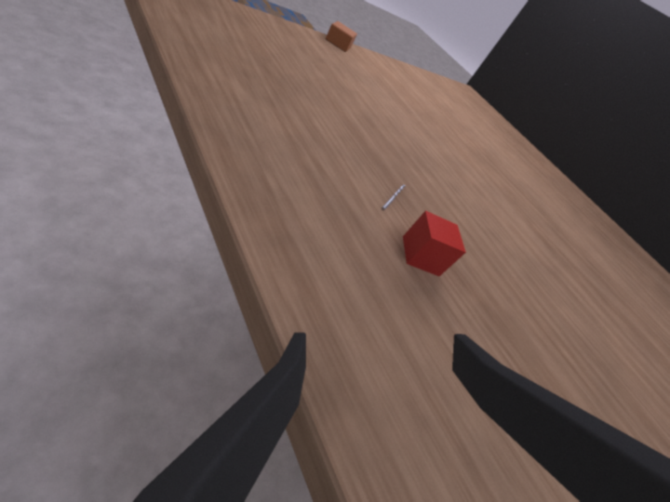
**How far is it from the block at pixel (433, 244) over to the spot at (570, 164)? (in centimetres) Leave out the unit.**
61.3

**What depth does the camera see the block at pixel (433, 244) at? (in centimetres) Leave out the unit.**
26.9

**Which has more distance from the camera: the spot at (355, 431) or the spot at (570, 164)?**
spot at (570, 164)

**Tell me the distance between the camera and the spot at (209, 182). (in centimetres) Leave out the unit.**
24.7

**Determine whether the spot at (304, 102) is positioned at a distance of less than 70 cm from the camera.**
yes

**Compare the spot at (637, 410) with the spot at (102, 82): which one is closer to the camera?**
spot at (637, 410)

